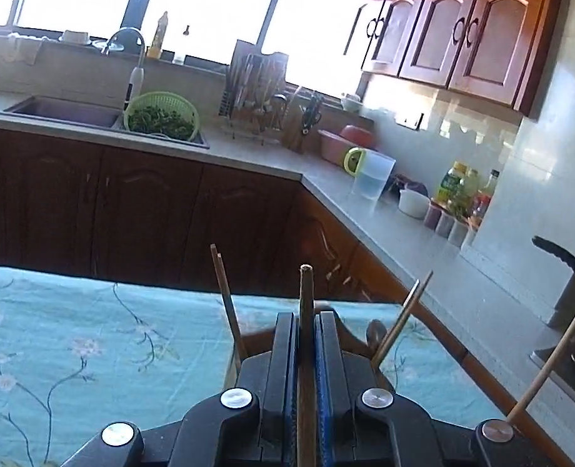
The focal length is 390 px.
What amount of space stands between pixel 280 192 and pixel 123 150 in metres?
0.60

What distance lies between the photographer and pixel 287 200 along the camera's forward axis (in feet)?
4.91

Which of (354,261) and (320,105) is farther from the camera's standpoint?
(320,105)

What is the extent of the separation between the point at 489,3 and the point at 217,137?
1.19m

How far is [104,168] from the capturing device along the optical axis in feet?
3.96

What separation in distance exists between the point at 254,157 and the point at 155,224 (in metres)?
0.46

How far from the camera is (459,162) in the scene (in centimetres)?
144.4

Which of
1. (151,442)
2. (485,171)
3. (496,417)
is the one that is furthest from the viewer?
(485,171)

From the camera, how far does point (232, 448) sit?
70 mm

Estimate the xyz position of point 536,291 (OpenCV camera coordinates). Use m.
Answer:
(0.655, 0.157, 0.875)

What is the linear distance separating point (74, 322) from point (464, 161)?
57.40 inches

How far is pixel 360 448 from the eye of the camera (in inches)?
2.80

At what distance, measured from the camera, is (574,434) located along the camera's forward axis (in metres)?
0.43

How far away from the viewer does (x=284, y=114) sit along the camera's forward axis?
184.4 cm

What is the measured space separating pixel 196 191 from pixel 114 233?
0.34 meters

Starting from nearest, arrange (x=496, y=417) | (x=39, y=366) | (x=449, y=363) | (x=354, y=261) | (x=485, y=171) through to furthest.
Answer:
(x=39, y=366) < (x=496, y=417) < (x=449, y=363) < (x=354, y=261) < (x=485, y=171)

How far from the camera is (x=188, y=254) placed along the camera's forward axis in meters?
1.47

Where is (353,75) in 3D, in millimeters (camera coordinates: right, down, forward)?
(377, -913, 2120)

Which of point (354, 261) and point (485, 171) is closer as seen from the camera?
point (354, 261)

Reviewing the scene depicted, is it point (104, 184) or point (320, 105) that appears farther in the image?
point (320, 105)

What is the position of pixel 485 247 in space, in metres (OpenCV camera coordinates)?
(0.594, 0.045, 1.074)

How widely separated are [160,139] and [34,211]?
0.54 metres

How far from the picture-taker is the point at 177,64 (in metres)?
1.64
